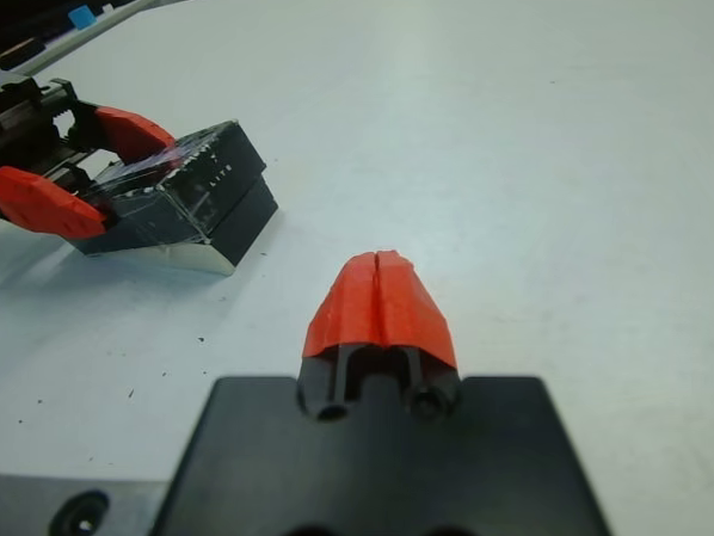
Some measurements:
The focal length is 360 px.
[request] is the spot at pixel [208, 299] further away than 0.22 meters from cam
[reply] No
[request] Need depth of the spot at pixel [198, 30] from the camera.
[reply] 0.501 meters
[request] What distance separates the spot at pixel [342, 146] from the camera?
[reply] 0.226 meters
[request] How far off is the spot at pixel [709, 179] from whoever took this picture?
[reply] 0.138 meters
